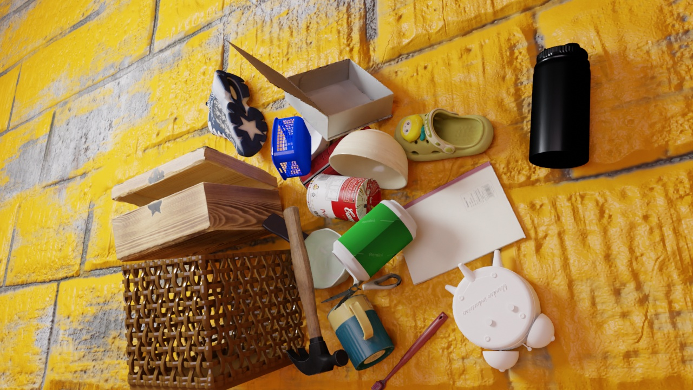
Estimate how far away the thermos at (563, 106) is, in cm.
79.0
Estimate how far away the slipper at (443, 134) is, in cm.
89.9
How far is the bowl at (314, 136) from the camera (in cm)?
107.7
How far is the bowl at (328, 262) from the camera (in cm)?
96.3
